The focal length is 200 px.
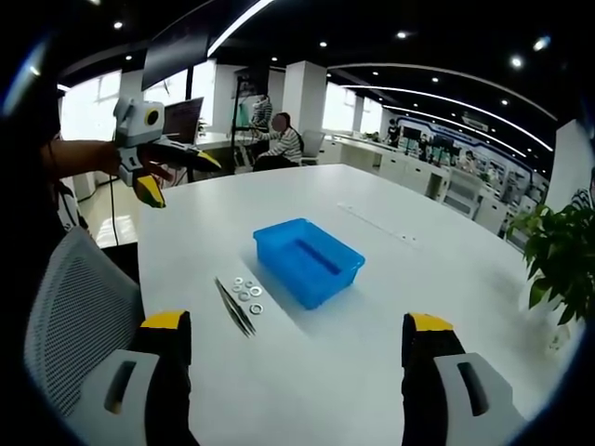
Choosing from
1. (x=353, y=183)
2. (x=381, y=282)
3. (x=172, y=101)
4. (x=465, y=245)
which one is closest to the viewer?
(x=381, y=282)

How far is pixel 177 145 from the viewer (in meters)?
0.24

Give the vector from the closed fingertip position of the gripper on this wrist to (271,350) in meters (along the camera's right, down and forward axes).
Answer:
(-0.038, 0.094, 0.086)

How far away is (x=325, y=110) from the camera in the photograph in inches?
179.03

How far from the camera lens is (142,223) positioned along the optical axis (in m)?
0.41

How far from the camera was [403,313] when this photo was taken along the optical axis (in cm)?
27.2

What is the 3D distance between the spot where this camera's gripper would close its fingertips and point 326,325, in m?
0.15

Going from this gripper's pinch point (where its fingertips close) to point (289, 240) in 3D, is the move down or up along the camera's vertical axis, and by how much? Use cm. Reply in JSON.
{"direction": "up", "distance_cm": 3.5}

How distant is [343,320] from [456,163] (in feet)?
18.18

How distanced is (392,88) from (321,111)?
2178mm

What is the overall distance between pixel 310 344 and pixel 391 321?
0.14 metres

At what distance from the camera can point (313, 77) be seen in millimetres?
3471

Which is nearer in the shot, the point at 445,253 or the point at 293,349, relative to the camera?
the point at 293,349

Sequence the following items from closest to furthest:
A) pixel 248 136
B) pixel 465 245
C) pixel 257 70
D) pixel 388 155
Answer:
pixel 465 245
pixel 257 70
pixel 248 136
pixel 388 155

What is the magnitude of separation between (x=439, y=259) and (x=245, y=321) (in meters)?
0.47

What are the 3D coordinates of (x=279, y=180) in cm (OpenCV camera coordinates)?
(-8.1, -19.2, 79.4)

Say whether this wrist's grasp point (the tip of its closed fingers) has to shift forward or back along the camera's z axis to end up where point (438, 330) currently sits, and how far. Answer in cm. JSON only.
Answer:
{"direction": "back", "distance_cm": 5.2}

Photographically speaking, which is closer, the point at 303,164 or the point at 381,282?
the point at 381,282

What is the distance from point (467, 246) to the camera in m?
0.48

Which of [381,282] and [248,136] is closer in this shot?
[381,282]

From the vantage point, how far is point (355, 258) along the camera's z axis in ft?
1.05

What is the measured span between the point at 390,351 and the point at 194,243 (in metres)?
0.41

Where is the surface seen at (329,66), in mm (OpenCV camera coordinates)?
(703, -3697, 3358)

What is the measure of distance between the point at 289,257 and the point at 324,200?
336 millimetres

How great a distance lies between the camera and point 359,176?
103.2 centimetres

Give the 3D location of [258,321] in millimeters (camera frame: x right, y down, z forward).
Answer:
(-56, 132, 247)

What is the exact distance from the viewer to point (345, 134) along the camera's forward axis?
16.501 feet
